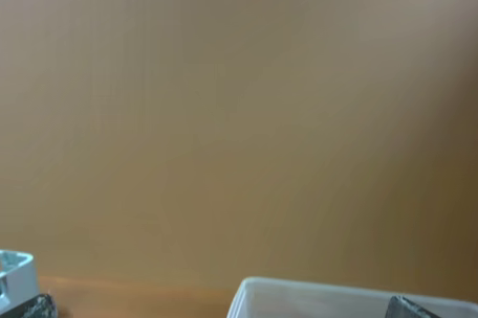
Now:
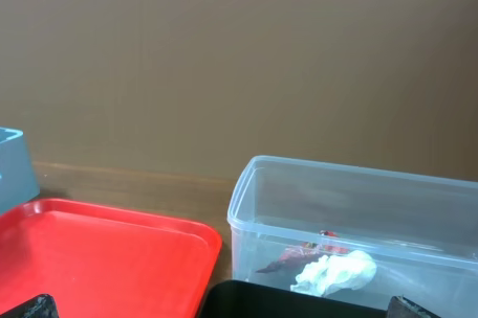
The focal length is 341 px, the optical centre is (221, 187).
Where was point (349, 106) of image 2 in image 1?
[329, 221]
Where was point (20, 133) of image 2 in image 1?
[31, 257]
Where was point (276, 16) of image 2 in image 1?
[258, 149]
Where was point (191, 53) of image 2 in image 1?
[186, 180]
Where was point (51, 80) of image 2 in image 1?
[61, 202]
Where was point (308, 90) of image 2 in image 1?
[291, 208]
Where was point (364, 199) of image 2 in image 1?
[348, 316]
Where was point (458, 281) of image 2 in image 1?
out of view
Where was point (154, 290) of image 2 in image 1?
out of view
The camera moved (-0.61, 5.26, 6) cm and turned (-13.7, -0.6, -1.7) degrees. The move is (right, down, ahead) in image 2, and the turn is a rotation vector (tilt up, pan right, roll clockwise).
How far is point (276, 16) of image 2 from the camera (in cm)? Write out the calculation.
Same point in image 1: (258, 149)
Lens distortion: small
Without the rotation = (258, 149) rotated by (13.7, 0.6, 1.7) degrees = (266, 64)
Disparity in y = 64 − 16 = 48 px
Pixels from centre = 64 − 187 = -123 px
Depth = (focal length × move down − pixels from centre × move ahead) / disparity = (341 × 5.26 − (-123) × 6) / 48 = (1793.66 − (-738)) / 48 = 2531.66 / 48 = 52.7 cm
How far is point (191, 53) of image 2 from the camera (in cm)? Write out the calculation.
Same point in image 1: (186, 180)
Lens distortion: small
Without the rotation = (186, 180) rotated by (13.7, 0.6, 1.7) degrees = (190, 95)
Disparity in y = 95 − 53 = 42 px
Pixels from centre = 95 − 187 = -92 px
Depth = (focal length × move down − pixels from centre × move ahead) / disparity = (341 × 5.26 − (-92) × 6) / 42 = (1793.66 − (-552)) / 42 = 2345.66 / 42 = 55.8 cm
